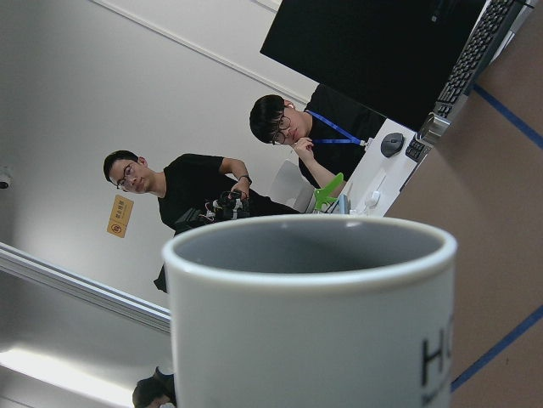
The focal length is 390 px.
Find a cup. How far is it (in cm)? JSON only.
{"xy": [315, 331], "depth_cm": 8.6}
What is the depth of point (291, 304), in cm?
8.6
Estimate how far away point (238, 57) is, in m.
2.526
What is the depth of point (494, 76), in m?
0.600
